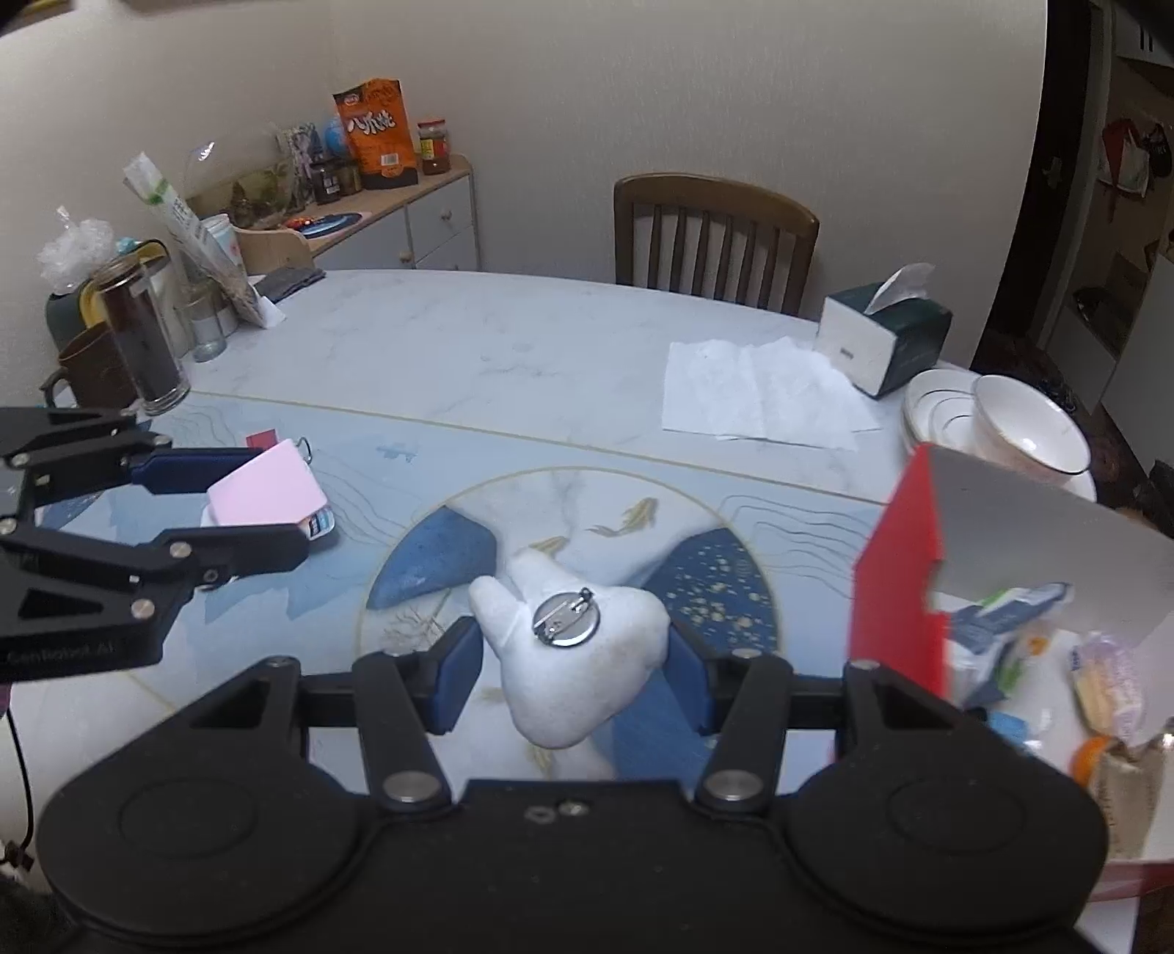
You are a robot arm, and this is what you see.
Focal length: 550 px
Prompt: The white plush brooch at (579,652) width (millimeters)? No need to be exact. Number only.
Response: 45

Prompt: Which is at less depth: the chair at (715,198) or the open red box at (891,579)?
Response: open red box

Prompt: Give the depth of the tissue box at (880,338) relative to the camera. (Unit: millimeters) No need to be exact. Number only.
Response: 426

